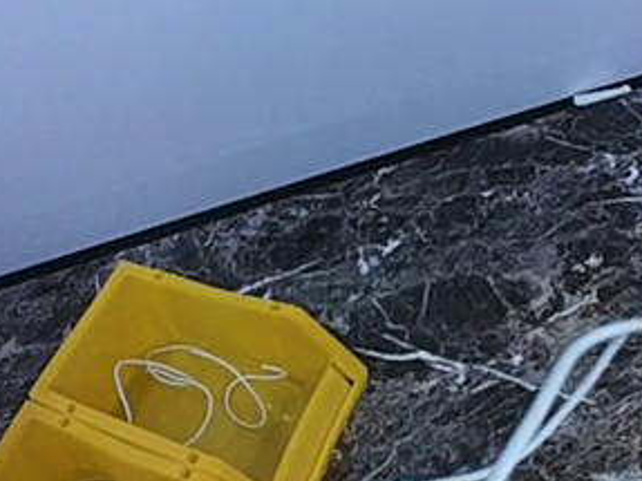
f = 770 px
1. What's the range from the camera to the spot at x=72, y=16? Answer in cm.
52.8
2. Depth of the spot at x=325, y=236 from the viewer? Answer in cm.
62.4
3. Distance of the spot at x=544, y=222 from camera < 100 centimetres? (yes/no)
yes
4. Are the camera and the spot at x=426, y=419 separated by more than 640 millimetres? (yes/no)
no
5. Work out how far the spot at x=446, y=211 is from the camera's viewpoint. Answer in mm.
621
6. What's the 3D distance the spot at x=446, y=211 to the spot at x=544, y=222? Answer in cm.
8.1
